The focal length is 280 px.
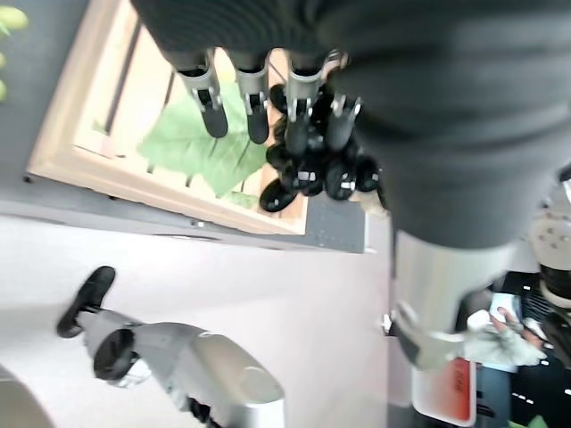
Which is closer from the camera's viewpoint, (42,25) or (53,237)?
(42,25)

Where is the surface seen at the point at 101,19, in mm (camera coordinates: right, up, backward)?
(-185, 206, -272)

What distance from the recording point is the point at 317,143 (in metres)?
0.180

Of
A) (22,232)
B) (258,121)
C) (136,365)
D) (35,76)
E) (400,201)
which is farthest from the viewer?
(22,232)

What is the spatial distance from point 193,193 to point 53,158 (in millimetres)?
122

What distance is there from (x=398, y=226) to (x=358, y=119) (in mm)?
32

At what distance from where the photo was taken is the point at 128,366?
18.37 inches

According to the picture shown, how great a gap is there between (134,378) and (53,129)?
1.372 feet

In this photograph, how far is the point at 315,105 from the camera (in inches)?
6.45

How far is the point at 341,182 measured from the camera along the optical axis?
0.621ft

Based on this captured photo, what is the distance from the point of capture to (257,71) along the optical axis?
133 mm

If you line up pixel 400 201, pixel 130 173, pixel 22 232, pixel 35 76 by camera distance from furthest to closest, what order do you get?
pixel 22 232, pixel 35 76, pixel 130 173, pixel 400 201

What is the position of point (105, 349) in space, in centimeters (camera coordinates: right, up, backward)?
(-31.1, -20.2, -47.3)

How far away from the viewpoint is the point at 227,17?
0.218ft

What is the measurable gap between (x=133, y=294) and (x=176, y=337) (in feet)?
1.990

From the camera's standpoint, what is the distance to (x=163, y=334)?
0.399 meters

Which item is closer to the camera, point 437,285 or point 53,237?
point 437,285

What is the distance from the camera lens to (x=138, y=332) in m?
0.439

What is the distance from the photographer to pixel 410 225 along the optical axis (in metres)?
0.077

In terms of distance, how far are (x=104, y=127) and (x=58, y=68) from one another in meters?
0.089

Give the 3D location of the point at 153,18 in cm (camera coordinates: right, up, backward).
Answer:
(-3.5, 5.4, -7.1)

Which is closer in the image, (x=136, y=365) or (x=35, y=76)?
(x=35, y=76)

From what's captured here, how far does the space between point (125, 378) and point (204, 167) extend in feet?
1.390
